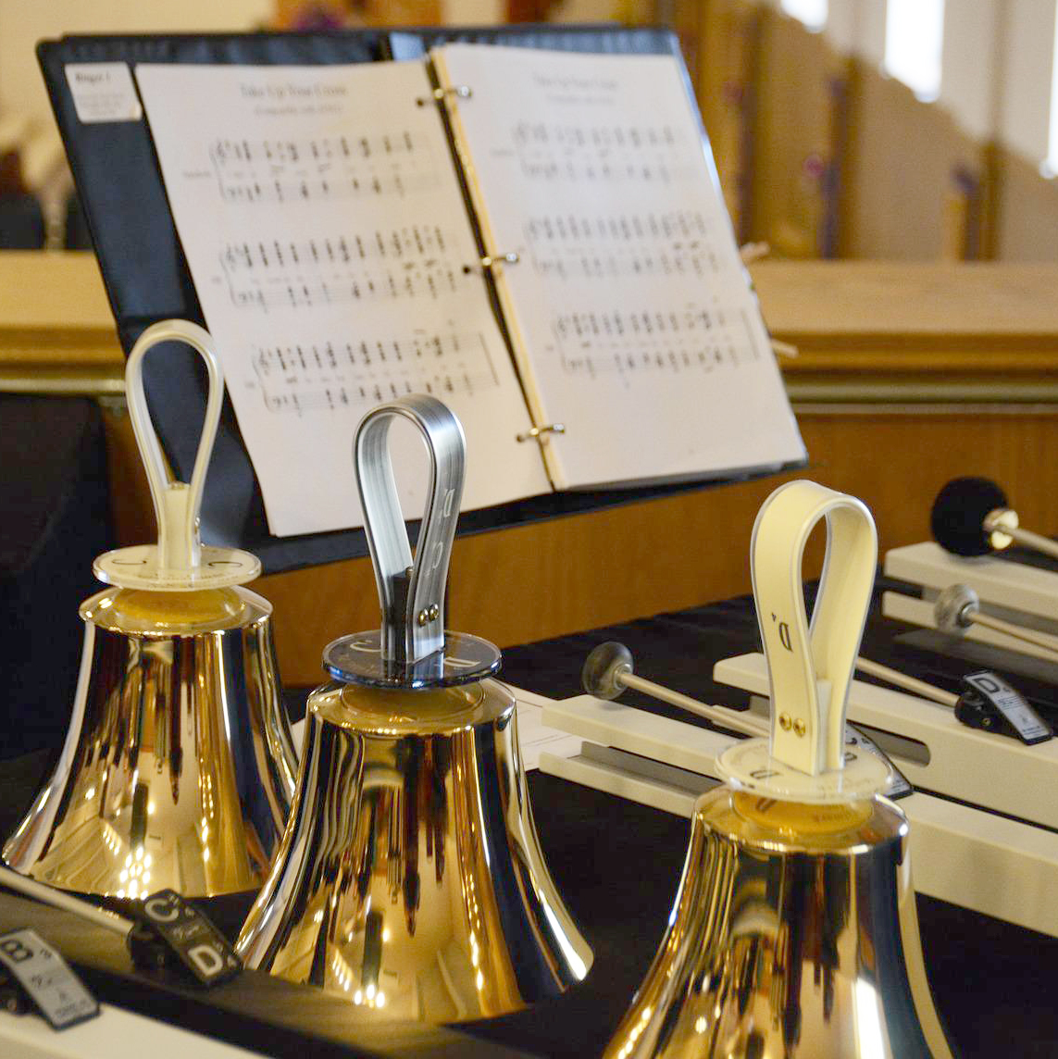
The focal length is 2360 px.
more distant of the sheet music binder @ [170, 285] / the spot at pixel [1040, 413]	the spot at pixel [1040, 413]
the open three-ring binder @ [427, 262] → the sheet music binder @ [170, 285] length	14.7 cm
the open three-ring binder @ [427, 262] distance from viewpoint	124.0 cm
